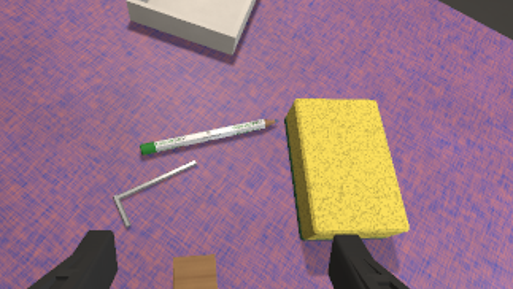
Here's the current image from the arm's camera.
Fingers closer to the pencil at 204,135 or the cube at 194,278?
the cube
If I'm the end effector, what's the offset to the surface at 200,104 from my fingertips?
2.3 cm to the left, 0.3 cm up, 21.6 cm forward
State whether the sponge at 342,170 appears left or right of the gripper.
right
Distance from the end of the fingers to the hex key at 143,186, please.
17.3 cm
